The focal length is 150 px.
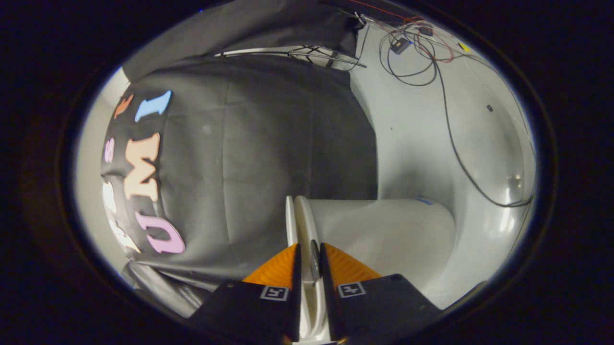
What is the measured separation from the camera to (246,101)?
1.593 ft

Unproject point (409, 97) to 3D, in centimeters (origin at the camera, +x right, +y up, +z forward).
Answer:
(30.9, 28.4, 34.6)

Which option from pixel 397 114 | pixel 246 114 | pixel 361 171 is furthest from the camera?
pixel 361 171

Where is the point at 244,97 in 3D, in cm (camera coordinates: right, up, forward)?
(-25.6, 34.4, 48.2)

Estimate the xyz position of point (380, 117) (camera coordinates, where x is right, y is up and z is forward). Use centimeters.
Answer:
(26.9, 26.2, 52.3)

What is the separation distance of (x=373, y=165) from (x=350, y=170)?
4.01 inches

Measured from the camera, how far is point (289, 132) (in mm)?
528

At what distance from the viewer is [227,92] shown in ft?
1.527

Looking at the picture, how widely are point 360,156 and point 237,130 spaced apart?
0.485 m

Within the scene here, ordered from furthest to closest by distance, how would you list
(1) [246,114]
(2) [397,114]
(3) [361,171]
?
(3) [361,171] > (1) [246,114] > (2) [397,114]

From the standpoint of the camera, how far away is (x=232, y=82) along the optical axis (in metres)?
0.461

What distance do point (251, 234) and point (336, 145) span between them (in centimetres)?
52.7

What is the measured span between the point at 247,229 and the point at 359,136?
61.8 cm

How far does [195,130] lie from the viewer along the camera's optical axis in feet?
1.564

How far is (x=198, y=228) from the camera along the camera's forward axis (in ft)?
1.721

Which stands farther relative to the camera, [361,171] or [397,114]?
[361,171]

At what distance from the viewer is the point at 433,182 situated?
0.318m

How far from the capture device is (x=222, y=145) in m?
0.502

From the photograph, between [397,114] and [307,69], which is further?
[307,69]

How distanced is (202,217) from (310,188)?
50.3 cm

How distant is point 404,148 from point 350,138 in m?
0.215

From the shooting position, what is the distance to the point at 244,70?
1.527 ft

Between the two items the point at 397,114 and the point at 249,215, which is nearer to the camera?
the point at 397,114
